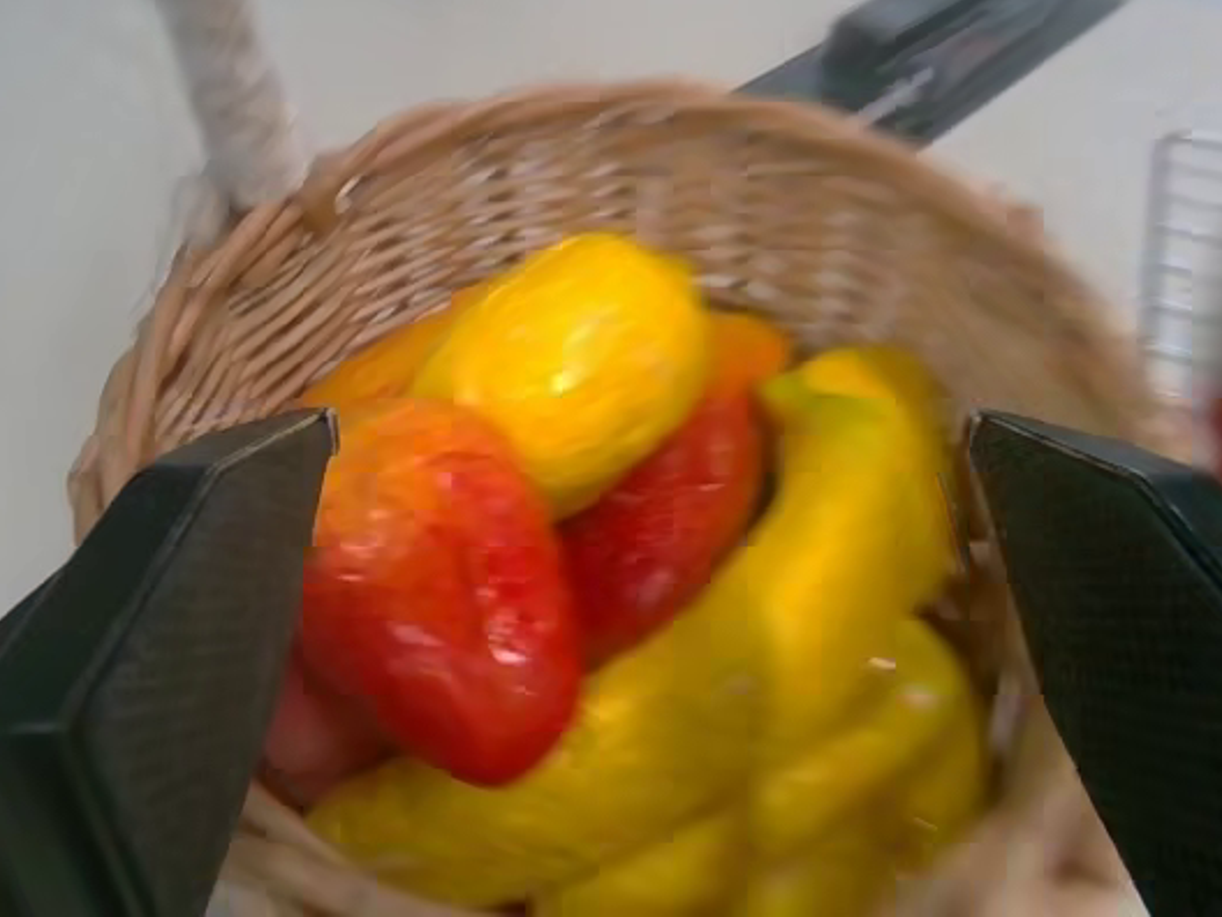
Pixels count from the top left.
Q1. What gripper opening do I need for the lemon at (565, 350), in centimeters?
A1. ~5.1 centimeters.

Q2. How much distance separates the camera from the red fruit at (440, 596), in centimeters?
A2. ~15.0 centimeters.

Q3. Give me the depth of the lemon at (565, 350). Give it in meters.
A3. ~0.186 meters.

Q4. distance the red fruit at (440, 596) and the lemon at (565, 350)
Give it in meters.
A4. ~0.058 meters.

